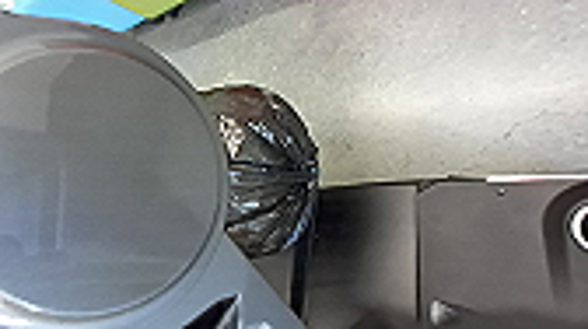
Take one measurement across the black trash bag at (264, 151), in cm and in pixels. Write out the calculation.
Actual span ≈ 24.0 cm
Endpoints: (252, 88), (284, 246)
Span in pixels = √((284 - 252)² + (246 - 88)²) = 161 px
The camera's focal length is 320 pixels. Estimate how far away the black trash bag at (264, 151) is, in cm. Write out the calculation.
Depth = focal length × actual span / span in pixels = 320 × 24.0 / 161 = 47.7 cm
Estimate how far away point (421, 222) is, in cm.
39.5
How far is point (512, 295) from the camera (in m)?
0.32
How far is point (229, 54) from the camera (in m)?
1.11
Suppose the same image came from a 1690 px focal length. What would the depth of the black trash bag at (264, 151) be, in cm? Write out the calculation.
Depth = focal length × actual span / span in pixels = 1690 × 24.0 / 161 = 251.9 cm
